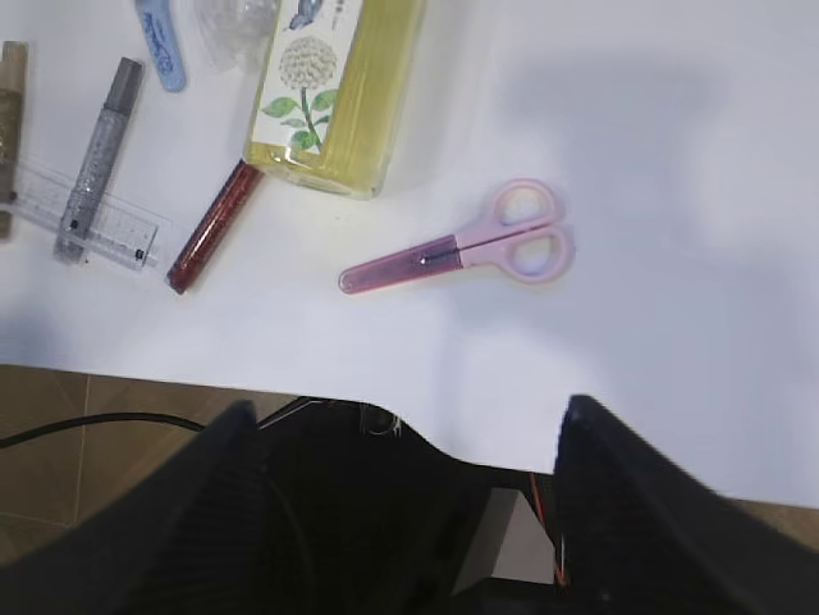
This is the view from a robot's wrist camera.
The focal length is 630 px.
Using screen coordinates where y increases downward, is the dy needed to move a cursor from the yellow bottle near (333, 90) to the ruler near (88, 212) negative or positive?
A. positive
B. negative
A
If a cover slid in from the right edge of the image, would the yellow bottle near (333, 90) be hidden after or before the ruler near (88, 212)?
A. after
B. before
B
In this photo, which way should my eyes move to go from the ruler near (88, 212) to the yellow bottle near (333, 90), left or right?
A. right
B. left
A
